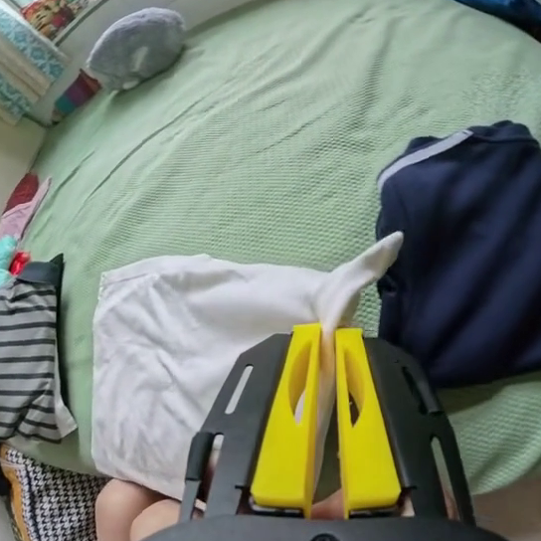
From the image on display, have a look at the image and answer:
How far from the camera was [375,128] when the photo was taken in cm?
42.8

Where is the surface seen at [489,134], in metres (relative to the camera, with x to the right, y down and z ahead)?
(0.270, -0.202, 0.278)

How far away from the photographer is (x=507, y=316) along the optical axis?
0.217 m

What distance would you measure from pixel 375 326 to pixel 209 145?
0.498 metres

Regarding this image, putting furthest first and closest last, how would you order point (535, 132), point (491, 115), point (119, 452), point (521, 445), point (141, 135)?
point (141, 135)
point (119, 452)
point (491, 115)
point (535, 132)
point (521, 445)

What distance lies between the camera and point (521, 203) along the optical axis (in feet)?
0.803

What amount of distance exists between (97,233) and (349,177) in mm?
625

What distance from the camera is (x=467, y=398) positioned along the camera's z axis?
23.7cm

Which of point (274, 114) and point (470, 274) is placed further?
point (274, 114)

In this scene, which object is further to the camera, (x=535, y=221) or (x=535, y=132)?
(x=535, y=132)

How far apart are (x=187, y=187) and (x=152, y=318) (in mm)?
262

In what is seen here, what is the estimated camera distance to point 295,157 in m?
0.448

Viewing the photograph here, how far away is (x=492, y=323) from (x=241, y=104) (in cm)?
64.0

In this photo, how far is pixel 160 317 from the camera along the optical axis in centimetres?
45.4

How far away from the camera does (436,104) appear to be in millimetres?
399

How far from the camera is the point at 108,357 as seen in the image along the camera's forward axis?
511 mm

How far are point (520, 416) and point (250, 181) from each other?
524 millimetres

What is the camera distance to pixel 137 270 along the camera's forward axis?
0.541 meters

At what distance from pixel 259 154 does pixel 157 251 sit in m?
0.255

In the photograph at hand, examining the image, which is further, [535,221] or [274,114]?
[274,114]

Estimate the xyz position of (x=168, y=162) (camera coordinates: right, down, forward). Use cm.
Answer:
(-23.9, -25.1, 62.3)

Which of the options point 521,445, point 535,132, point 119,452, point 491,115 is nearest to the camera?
point 521,445

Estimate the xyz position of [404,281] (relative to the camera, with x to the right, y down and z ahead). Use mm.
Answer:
(143, 8, 278)
